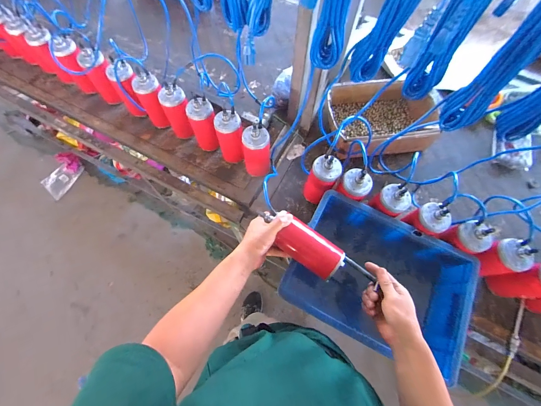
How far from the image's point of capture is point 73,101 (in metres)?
0.921

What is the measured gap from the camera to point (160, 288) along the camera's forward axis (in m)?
1.418

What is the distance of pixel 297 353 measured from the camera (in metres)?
0.391

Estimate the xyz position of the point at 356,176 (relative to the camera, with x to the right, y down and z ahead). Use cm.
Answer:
(21.6, -6.6, 63.1)

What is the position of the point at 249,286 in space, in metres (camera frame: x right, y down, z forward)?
(-0.122, 0.474, 1.433)

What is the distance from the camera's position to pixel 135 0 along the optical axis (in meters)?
1.082

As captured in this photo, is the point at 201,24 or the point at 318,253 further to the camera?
the point at 201,24

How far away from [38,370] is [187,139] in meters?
1.751

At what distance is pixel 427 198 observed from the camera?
81.5cm

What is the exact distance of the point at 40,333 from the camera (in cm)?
153.6

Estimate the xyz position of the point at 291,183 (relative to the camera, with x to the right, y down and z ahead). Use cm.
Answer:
(6.9, -6.1, 80.8)

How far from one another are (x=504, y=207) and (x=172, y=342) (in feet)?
3.113

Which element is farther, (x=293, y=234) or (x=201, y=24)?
(x=201, y=24)

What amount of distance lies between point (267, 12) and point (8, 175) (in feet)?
6.452

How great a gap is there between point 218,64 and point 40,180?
4.960 feet

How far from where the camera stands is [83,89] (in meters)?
0.910

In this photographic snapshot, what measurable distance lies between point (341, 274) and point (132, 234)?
1326 mm

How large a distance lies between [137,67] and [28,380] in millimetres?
1907

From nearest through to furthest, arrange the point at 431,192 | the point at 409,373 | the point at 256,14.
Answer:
1. the point at 409,373
2. the point at 256,14
3. the point at 431,192

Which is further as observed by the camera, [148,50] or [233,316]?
[233,316]

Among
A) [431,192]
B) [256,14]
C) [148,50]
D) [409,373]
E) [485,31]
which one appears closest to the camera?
[409,373]

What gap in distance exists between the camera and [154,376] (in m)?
0.295

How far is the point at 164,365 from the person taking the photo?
1.074 feet
